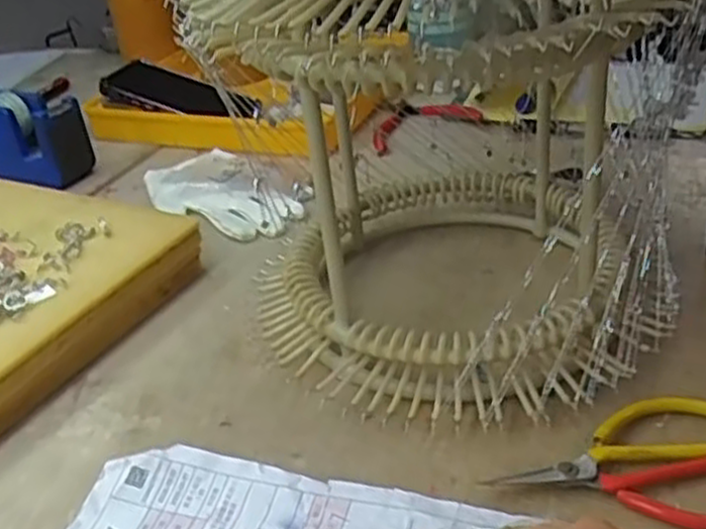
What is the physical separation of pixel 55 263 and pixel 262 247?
14.0 centimetres

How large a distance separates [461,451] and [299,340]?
11.8cm

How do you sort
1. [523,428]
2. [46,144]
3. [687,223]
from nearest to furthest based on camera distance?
[523,428]
[687,223]
[46,144]

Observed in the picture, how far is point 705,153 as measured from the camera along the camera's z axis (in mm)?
633

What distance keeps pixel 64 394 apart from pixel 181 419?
7.9cm

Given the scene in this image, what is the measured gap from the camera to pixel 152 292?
20.34 inches

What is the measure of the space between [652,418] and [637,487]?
0.05 metres

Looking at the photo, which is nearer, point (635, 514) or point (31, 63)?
point (635, 514)

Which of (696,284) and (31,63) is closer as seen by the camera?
(696,284)

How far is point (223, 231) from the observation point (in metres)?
0.60

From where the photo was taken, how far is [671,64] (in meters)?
0.43

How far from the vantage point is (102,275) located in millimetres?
495

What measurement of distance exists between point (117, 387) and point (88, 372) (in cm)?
2.5

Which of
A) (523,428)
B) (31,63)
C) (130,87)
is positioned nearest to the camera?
(523,428)

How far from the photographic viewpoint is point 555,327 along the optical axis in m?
0.41

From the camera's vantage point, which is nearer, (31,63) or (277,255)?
(277,255)

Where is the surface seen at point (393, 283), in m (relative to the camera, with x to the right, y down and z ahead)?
(0.027, 0.012, 0.523)

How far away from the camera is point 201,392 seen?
1.473ft

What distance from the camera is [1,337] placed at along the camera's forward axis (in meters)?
0.45

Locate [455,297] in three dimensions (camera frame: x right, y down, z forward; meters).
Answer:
(0.065, 0.021, 0.506)

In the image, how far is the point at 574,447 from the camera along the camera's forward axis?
0.39m

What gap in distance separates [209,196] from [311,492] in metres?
0.33

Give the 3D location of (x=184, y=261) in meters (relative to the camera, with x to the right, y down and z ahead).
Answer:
(-0.114, -0.002, 0.539)
